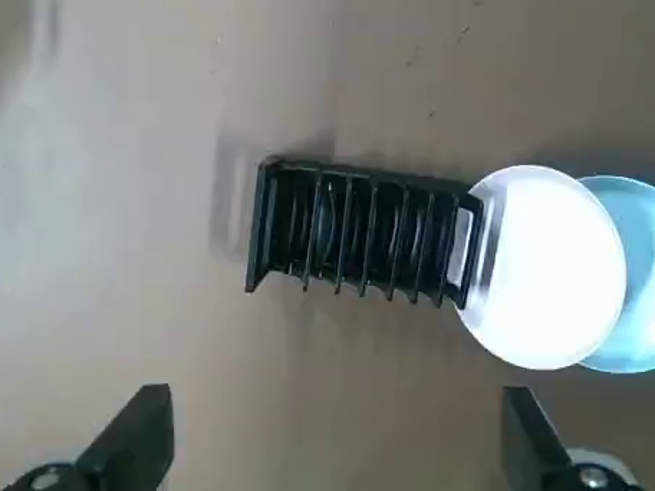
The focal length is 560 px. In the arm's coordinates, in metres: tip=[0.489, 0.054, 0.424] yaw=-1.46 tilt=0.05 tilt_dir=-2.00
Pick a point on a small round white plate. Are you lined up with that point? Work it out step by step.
Small round white plate: pixel (549, 279)
Going straight down, the gripper lands at: (347, 198)
Gap right in the picture ≈ 0.191 m
Gap up in the picture ≈ -0.077 m
Picture right, in the arm's axes = (cos(yaw), sin(yaw)) = (cos(-1.46), sin(-1.46)) = (0.111, -0.994)
Picture up, in the arm's axes = (-sin(yaw), cos(yaw)) = (0.994, 0.111)
Move = gap right × picture right + gap up × picture up = 0.191 × (0.111, -0.994) + (-0.077) × (0.994, 0.111) = (-0.055, -0.198) m
Goal = tip + move = (0.489, 0.054) + (-0.055, -0.198) = (0.434, -0.144) m
Distance to move = √((-0.055)² + (-0.198)²) = 0.205 m
Lined up (within 0.02 m)? 0.205 ≥ 0.02, so no
